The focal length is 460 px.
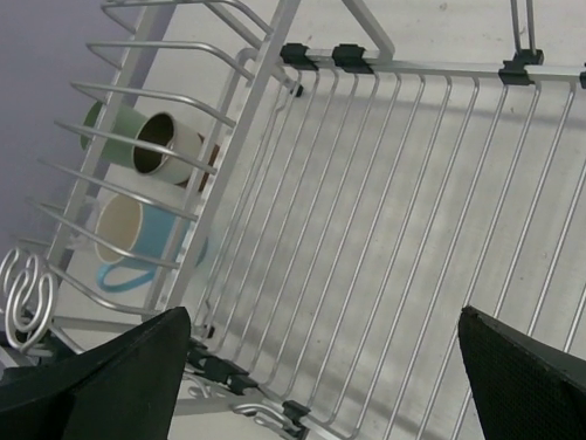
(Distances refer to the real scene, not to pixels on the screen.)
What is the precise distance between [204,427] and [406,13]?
1.607 ft

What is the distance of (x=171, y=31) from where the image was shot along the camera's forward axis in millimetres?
757

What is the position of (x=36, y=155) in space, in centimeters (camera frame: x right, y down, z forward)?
(-37.8, -9.5, 70.9)

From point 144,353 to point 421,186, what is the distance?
345mm

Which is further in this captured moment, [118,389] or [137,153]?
[137,153]

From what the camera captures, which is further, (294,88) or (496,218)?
(294,88)

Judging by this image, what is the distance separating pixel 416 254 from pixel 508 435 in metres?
0.303

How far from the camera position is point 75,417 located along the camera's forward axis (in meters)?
0.081

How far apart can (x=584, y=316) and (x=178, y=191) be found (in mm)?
497

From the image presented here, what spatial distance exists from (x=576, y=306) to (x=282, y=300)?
0.885 ft

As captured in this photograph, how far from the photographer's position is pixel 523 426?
9.1cm

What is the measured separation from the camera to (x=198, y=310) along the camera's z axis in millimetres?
538

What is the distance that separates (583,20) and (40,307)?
0.440 metres

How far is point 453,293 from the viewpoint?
369 mm

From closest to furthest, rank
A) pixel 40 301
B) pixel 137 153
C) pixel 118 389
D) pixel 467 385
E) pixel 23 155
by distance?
1. pixel 118 389
2. pixel 40 301
3. pixel 467 385
4. pixel 137 153
5. pixel 23 155

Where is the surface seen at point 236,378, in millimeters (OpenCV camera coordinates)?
(-46, 131, 376)

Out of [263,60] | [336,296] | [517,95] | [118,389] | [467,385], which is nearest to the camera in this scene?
[118,389]

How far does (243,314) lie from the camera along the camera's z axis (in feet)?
1.654

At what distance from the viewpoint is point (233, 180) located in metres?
0.573

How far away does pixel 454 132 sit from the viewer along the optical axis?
409 millimetres

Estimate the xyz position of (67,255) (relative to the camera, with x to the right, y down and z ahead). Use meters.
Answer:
(-0.367, 0.059, 0.770)

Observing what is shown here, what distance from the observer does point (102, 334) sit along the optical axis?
648mm

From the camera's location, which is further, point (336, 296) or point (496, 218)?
point (336, 296)
